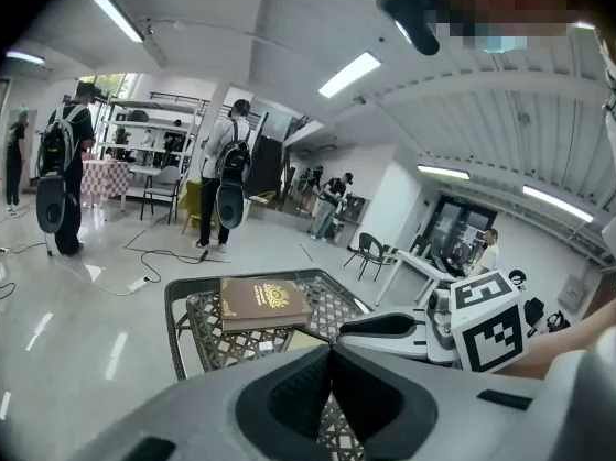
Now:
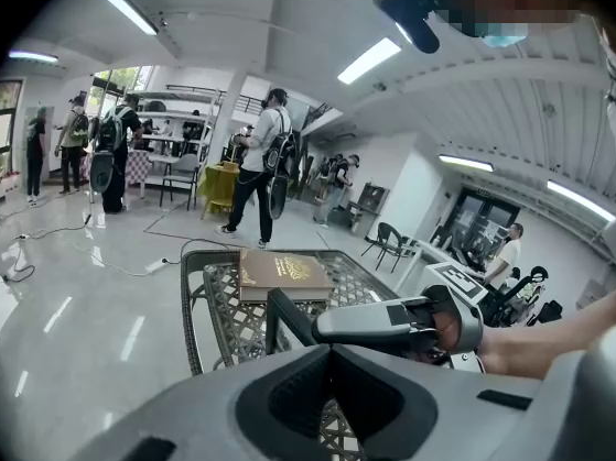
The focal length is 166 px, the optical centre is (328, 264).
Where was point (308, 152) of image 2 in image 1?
[289, 163]
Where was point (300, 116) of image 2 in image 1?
[282, 126]
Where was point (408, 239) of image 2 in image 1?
[389, 247]
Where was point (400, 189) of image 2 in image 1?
[380, 199]
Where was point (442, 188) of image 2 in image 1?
[421, 197]
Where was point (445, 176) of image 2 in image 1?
[424, 185]
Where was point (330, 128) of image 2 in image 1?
[311, 139]
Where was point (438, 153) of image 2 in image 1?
[416, 163]
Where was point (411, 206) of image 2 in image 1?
[391, 215]
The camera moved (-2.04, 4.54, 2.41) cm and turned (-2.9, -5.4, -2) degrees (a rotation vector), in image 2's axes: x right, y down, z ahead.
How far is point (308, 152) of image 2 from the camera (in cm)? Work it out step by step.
Same point in image 1: (289, 163)
Lens distortion: too large to triangulate
Depth by eye ≈ 499.0 cm
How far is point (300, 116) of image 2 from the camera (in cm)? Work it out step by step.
Same point in image 1: (282, 126)
Lens distortion: too large to triangulate
Depth by eye ≈ 431.1 cm
